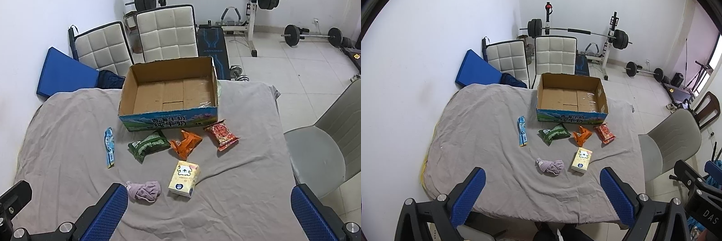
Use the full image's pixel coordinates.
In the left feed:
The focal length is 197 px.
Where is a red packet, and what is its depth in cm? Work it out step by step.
Pixel: (221, 134)
Endpoints: (215, 123), (229, 146)
Apparent span = √((229 − 215)² + (146 − 123)²) = 27 px
Real span ≈ 8.9 cm
Depth = focal length × real span / apparent span = 197 × 8.9 / 27 = 64.9 cm
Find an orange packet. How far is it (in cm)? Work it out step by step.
Pixel: (186, 147)
Endpoints: (176, 152), (192, 132)
Apparent span = √((192 − 176)² + (152 − 132)²) = 26 px
Real span ≈ 8.1 cm
Depth = focal length × real span / apparent span = 197 × 8.1 / 26 = 61.4 cm
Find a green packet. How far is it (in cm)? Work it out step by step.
Pixel: (149, 145)
Endpoints: (132, 155), (165, 137)
Apparent span = √((165 − 132)² + (155 − 137)²) = 38 px
Real span ≈ 12.6 cm
Depth = focal length × real span / apparent span = 197 × 12.6 / 38 = 65.3 cm
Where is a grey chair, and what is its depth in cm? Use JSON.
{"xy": [344, 142], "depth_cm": 88.2}
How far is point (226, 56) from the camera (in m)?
1.788
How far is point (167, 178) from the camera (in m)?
0.578
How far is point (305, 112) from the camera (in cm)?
159.5
